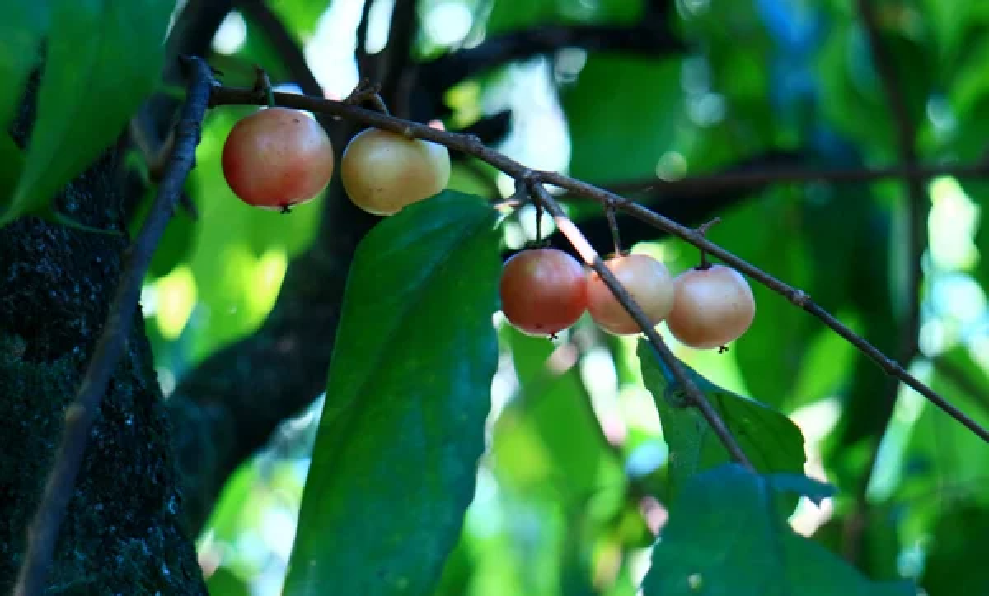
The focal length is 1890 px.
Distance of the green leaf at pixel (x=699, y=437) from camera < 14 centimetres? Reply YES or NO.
NO.
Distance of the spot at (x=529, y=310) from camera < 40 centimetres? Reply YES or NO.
YES.
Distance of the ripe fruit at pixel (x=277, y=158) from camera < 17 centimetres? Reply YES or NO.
NO.
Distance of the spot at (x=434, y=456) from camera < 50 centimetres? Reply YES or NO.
YES.
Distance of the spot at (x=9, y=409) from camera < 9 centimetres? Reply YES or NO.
NO.
